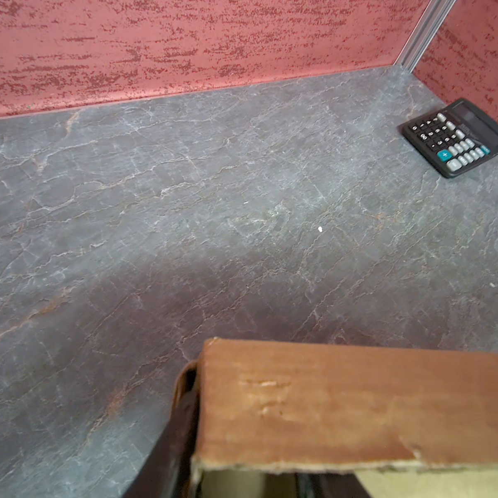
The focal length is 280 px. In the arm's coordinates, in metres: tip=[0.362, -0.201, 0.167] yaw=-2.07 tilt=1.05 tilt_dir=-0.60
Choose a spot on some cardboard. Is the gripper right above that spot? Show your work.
Cardboard: at (305, 407)
Going straight down, the gripper lands at: (243, 409)
Gap right in the picture ≈ 0.018 m
Gap up in the picture ≈ 0.000 m
Picture right, in the arm's axes = (cos(yaw), sin(yaw)) = (cos(-2.07), sin(-2.07)) = (-0.479, -0.878)
Picture up, in the arm's axes = (-sin(yaw), cos(yaw)) = (0.878, -0.479)
Move = gap right × picture right + gap up × picture up = 0.018 × (-0.479, -0.878) + 0.000 × (0.878, -0.479) = (-0.009, -0.016) m
Target = tip + move = (0.362, -0.201) + (-0.009, -0.016) = (0.353, -0.217) m
Length of the move = √((-0.009)² + (-0.016)²) = 0.018 m
Lined up (within 0.02 m)? 0.018 < 0.02, so yes
